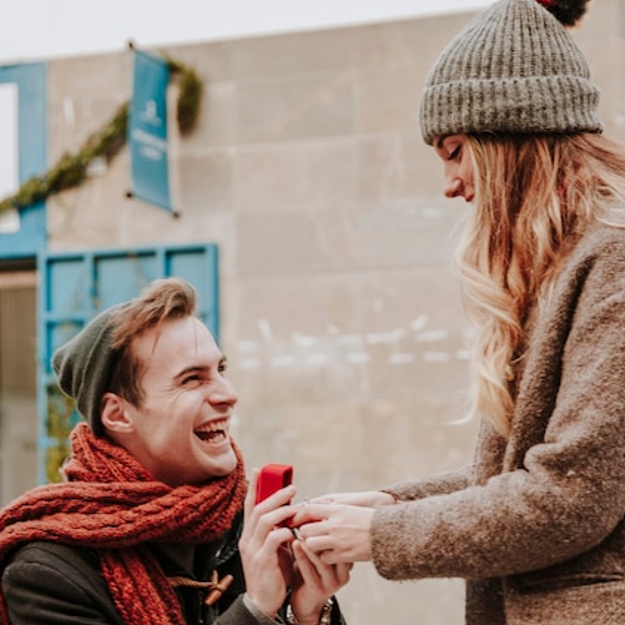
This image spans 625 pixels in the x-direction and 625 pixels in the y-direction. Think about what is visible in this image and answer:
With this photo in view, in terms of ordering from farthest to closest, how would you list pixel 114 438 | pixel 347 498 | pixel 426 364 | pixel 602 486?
pixel 426 364 > pixel 114 438 > pixel 347 498 > pixel 602 486

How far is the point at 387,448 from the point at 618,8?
7.86 feet

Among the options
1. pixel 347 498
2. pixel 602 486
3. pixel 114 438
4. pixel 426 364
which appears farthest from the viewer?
pixel 426 364

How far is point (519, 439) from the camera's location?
85.0 inches

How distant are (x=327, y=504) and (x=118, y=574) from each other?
0.46m

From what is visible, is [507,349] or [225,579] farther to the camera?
[225,579]

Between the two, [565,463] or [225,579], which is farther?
[225,579]

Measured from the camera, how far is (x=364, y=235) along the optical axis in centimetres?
800

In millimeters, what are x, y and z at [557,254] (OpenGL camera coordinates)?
(341, 80, -2216)

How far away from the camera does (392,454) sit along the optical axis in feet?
25.8

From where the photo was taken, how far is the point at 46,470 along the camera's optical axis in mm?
8339

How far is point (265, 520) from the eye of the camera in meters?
2.42

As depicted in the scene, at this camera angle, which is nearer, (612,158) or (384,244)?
(612,158)

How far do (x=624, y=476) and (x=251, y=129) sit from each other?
250 inches

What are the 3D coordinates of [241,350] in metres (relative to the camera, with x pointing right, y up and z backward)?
(-0.36, -0.20, -8.15)

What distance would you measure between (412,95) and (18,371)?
2.71 metres

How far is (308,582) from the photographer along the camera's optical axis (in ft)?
8.13

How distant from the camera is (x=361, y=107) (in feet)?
26.5

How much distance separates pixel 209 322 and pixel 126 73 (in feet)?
4.68

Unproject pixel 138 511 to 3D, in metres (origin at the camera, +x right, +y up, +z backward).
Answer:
(-0.29, -0.33, -2.63)

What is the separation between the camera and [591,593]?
210 cm

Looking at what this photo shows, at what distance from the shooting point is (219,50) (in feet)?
27.3

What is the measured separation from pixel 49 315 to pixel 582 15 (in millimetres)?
6212
